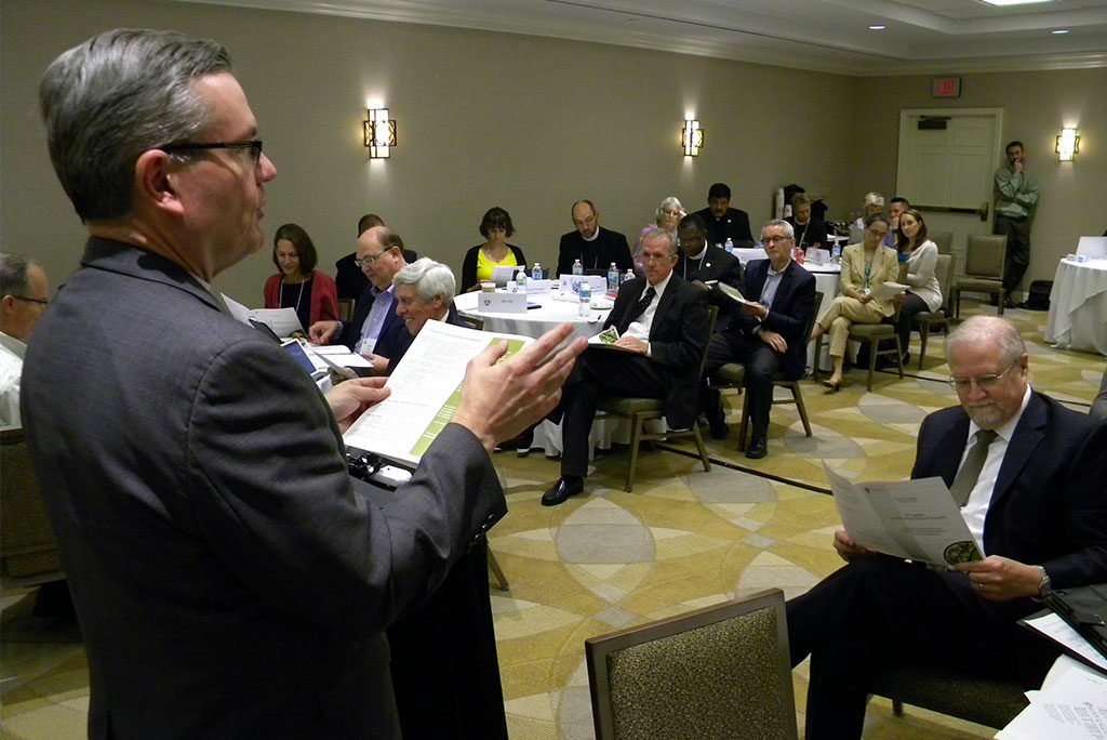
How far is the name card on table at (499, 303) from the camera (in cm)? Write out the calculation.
Edge pixels: (477, 302), (527, 302)
Physical span ≈ 30.5 cm
Span in the image = 527 - 477 = 50 px
Focal length ≈ 910 px
Distance from the camera = focal length * physical span / span in the image = 910 * 30.5 / 50 = 555.1 cm
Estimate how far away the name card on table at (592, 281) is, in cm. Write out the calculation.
Edge pixels: (558, 284), (607, 285)
Physical span ≈ 35.3 cm
Span in the image = sqrt((607 - 558)^2 + (285 - 284)^2) = 49 px
Distance from the camera = focal length * physical span / span in the image = 910 * 35.3 / 49 = 655.6 cm
